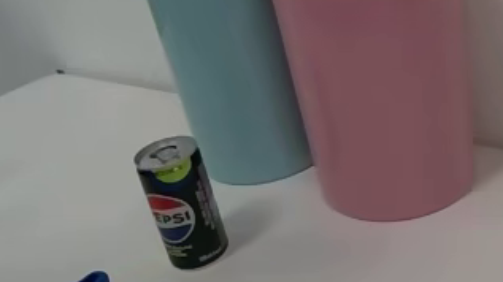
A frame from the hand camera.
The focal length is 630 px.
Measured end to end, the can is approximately 4.4 inches.
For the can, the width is 1.9 inches.
